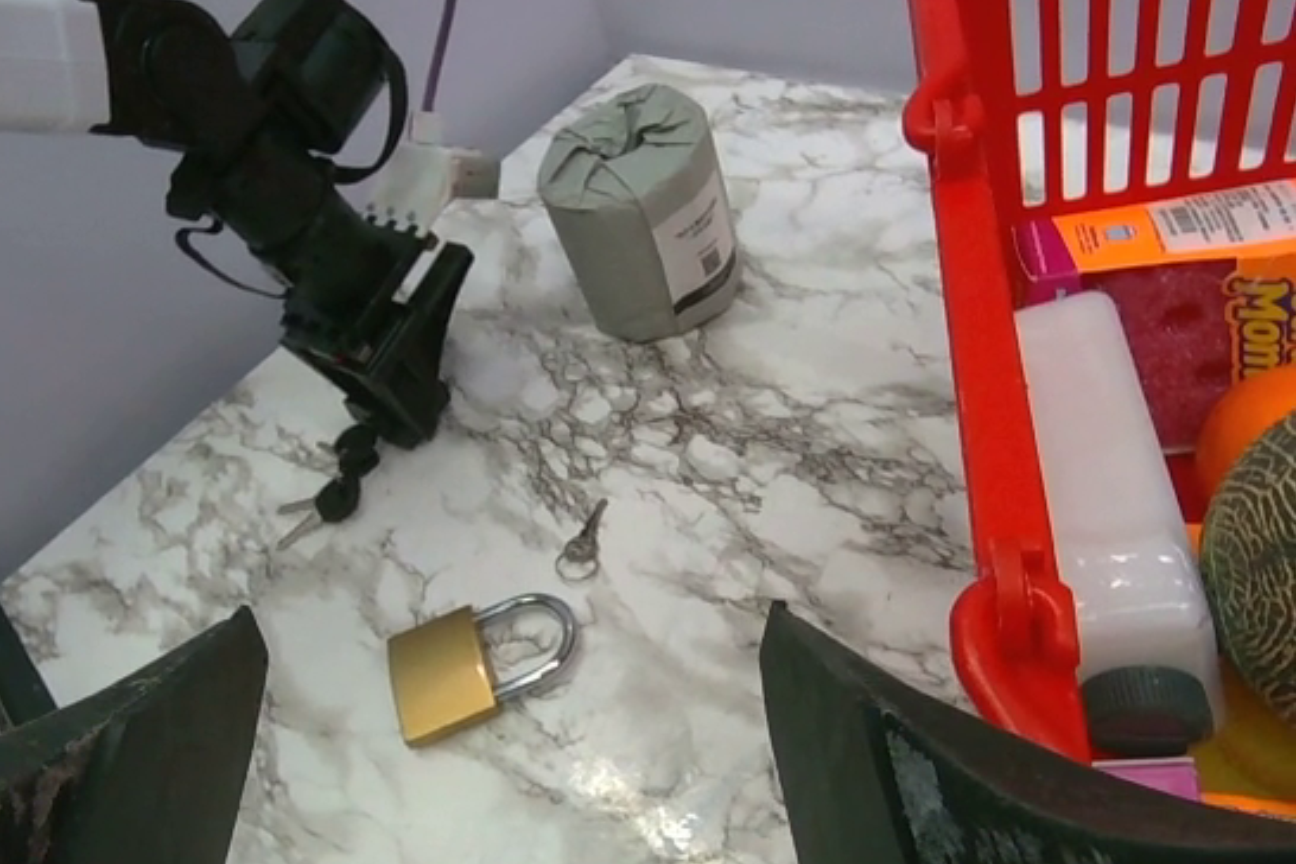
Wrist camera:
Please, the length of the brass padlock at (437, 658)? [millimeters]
100 millimeters
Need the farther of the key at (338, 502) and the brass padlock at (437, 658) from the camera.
the key
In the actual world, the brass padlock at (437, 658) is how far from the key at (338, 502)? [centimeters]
15.8 centimeters
